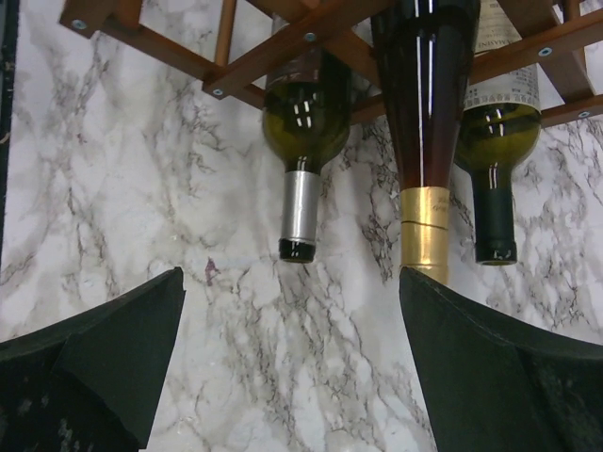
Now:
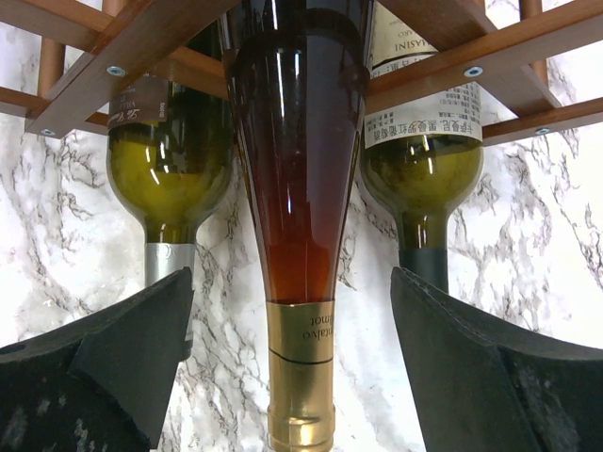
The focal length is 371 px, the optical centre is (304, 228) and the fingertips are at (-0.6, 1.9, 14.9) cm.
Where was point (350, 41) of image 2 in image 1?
[465, 32]
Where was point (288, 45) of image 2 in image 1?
[426, 32]
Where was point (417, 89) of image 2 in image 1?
[500, 67]
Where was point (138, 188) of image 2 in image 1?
[285, 132]
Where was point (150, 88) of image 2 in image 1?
[308, 60]
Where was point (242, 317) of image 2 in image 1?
[331, 259]
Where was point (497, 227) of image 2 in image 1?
[540, 203]
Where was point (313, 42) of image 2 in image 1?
[443, 30]
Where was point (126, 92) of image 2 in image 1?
[291, 62]
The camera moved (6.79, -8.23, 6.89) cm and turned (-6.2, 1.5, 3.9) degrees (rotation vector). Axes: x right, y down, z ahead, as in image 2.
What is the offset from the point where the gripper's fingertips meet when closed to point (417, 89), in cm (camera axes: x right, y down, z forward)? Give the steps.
Same point in image 1: (500, 67)
Lens distortion: small
Without the rotation = (500, 67) rotated by (6.2, -1.5, -3.9) degrees = (485, 6)
Disparity in y = 6 - 89 = -83 px
Pixels from centre = 6 - 228 = -222 px
Depth = (focal length * move down - pixels from centre * move ahead) / disparity = (371 * (-8.23) - (-222) * 6.89) / (-83) = (-3053.33 - (-1529.58)) / (-83) = -1523.75 / (-83) = 18.4 cm
Right of the camera = (x - centre x) * depth / focal length = (417 - 304) * 18.4 / 371 = 5.6 cm
Down from the camera = (y - centre y) * depth / focal length = (89 - 228) * 18.4 / 371 = -6.9 cm
Offset = (right, down, depth) - fingertips = (5.6, -6.9, 18.4) - (-0.6, 1.9, 14.9) = (6.2, -8.8, 3.5) cm
Would closing now pinch that exact spot? no
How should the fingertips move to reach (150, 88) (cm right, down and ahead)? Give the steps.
Same point in image 1: (308, 60)
Lens distortion: small
Without the rotation = (308, 60) rotated by (6.2, -1.5, -3.9) degrees = (285, 9)
Disparity in x = 285 - 150 = 135 px
Pixels from centre = 285 - 304 = -19 px
Depth = (focal length * move right - pixels from centre * move ahead) / disparity = (371 * 6.79 - (-19) * 6.89) / 135 = (2519.09 - (-130.91)) / 135 = 2650 / 135 = 19.6 cm
Right of the camera = (x - centre x) * depth / focal length = (150 - 304) * 19.6 / 371 = -8.1 cm
Down from the camera = (y - centre y) * depth / focal length = (88 - 228) * 19.6 / 371 = -7.4 cm
Offset = (right, down, depth) - fingertips = (-8.1, -7.4, 19.6) - (-0.6, 1.9, 14.9) = (-7.5, -9.3, 4.7) cm
Would closing now pinch that exact spot? no
